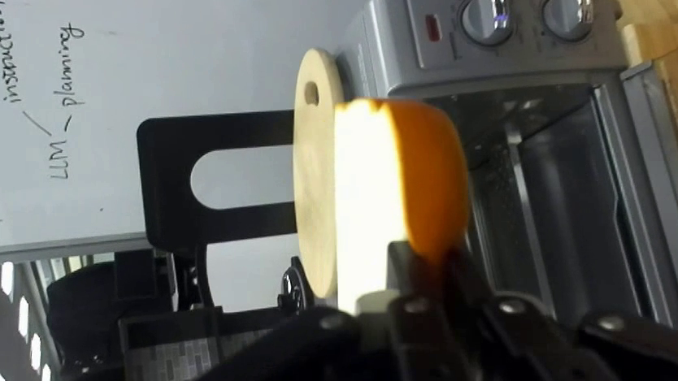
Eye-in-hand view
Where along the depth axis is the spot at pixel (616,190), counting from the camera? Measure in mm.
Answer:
432 mm or so.
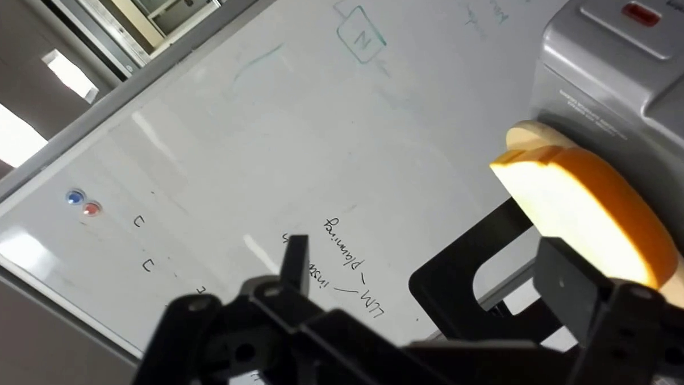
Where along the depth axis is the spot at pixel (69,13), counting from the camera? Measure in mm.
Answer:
4128 mm or so.
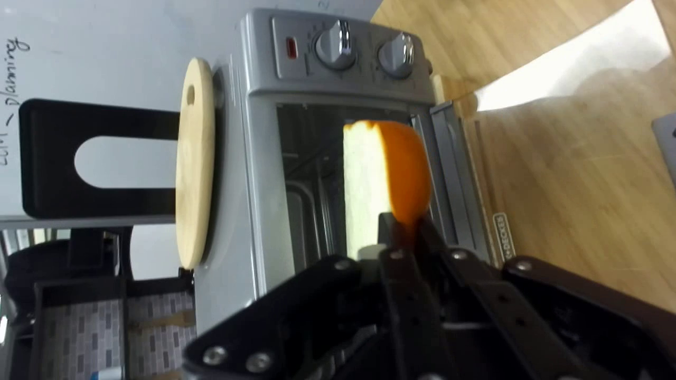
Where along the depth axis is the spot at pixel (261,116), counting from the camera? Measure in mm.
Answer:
301 mm or so.
